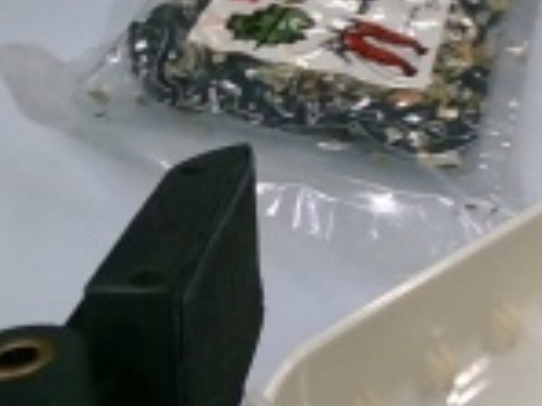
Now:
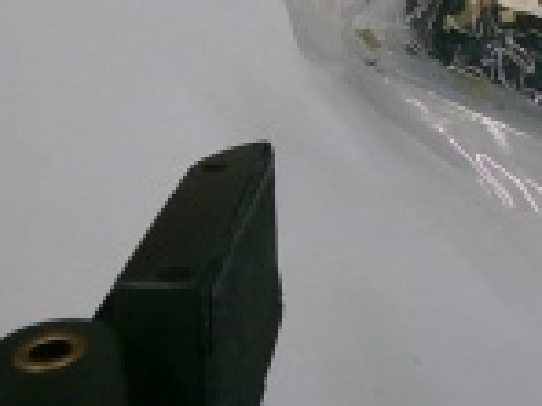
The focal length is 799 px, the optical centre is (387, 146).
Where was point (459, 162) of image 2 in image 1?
hidden
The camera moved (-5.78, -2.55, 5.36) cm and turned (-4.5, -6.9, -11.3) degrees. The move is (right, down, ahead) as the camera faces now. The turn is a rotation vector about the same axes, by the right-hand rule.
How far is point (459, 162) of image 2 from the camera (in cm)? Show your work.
Match in image 1: hidden, so can't triangulate
Depth by eye ≈ 24.4 cm
